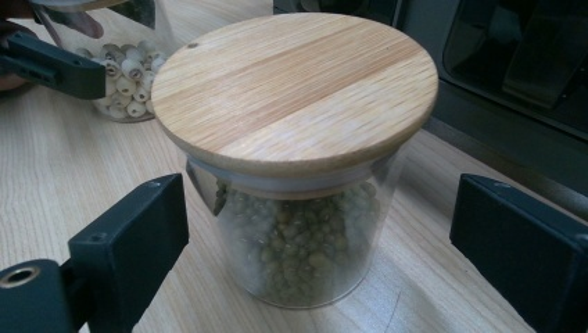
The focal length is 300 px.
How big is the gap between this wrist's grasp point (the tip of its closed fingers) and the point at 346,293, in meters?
0.062

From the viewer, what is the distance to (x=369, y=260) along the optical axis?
5.47 inches

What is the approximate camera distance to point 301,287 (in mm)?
122

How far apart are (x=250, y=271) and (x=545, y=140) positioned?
0.142 metres

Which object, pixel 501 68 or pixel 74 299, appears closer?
pixel 74 299

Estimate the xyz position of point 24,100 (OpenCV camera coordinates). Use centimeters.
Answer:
(-23.0, -5.6, 25.6)

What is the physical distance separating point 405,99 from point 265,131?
0.037 m

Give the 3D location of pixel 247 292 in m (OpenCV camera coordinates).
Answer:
(-0.022, 0.060, 0.144)

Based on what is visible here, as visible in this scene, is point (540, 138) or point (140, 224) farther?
point (540, 138)

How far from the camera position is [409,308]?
5.44 inches

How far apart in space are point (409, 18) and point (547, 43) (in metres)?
0.074

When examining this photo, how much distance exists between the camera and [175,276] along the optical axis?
155mm

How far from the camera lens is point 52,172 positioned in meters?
0.193

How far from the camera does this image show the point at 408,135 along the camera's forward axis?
0.071 m

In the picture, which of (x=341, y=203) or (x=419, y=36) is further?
(x=419, y=36)

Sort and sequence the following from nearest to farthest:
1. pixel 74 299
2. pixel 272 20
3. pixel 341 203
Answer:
pixel 74 299 < pixel 341 203 < pixel 272 20

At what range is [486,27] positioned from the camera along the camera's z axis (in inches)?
5.17

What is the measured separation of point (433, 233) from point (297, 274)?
0.296ft

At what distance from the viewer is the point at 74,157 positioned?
20.2cm

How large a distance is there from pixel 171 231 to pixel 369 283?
4.06 inches

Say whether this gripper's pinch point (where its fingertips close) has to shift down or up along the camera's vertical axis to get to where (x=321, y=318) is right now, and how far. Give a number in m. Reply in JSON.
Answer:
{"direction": "down", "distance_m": 0.063}

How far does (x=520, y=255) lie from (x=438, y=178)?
0.127 metres

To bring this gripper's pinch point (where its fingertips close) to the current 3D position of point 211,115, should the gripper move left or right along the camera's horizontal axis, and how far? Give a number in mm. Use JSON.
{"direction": "left", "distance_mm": 30}

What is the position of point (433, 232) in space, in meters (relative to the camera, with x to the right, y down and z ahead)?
(0.077, 0.036, 0.165)

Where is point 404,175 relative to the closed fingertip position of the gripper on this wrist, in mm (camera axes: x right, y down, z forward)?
(63, -1, 82)

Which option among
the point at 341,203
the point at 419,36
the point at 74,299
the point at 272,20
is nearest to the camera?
the point at 74,299

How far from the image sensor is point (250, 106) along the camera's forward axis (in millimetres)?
79
